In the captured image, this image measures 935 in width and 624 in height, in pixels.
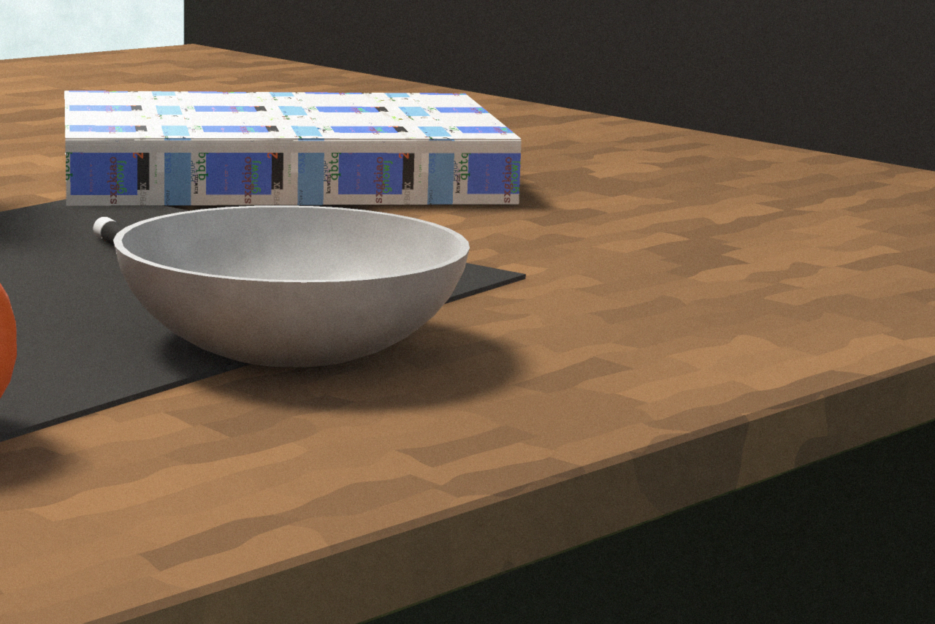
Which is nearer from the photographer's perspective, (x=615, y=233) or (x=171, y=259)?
(x=171, y=259)

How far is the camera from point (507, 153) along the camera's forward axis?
3.522 feet

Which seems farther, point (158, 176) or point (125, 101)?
point (125, 101)

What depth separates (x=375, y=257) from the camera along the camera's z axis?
840 mm

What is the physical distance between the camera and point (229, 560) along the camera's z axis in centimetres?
58.5

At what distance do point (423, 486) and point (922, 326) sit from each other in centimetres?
30.0

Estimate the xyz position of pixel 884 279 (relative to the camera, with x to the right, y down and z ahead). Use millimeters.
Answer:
(189, -15, 952)

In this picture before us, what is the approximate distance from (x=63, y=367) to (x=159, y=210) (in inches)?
11.16

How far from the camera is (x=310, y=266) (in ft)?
2.772

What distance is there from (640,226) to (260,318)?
1.169ft

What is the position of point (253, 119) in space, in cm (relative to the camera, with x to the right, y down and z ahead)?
(-11.3, -10.1, 110.5)

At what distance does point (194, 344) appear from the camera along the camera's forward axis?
77.0 cm

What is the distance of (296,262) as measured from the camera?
845 millimetres

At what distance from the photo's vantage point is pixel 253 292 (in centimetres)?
72.6

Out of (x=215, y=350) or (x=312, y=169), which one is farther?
(x=312, y=169)

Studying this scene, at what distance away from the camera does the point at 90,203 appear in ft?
3.414

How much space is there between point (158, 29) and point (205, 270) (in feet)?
7.648
